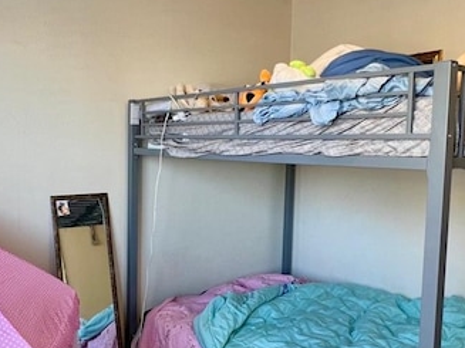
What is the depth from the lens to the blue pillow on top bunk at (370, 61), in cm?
171.2
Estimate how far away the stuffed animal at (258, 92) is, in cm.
246.1
